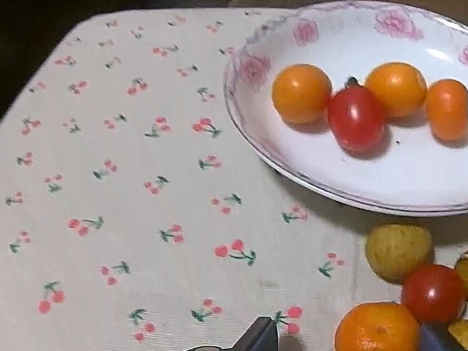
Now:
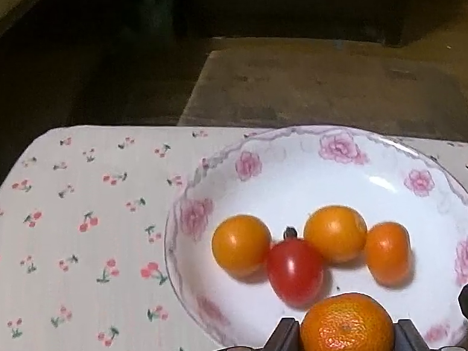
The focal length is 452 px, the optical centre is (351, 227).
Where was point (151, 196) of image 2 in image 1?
[204, 63]
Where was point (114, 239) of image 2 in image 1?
[164, 100]
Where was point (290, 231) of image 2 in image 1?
[352, 80]
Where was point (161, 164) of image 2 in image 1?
[213, 38]
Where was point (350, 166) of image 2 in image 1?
[405, 40]
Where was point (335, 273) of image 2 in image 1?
[393, 129]
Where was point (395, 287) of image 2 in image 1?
[454, 145]
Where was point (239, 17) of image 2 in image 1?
out of view
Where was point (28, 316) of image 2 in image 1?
[68, 171]
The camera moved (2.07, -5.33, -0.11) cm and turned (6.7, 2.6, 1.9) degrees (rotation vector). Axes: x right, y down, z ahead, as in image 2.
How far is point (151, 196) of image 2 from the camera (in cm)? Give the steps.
Match in image 1: (204, 63)
Lens distortion: too large to triangulate
Estimated depth: about 28.9 cm
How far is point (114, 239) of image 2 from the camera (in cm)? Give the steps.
Match in image 1: (164, 100)
Lens distortion: too large to triangulate
Estimated depth: about 26.1 cm
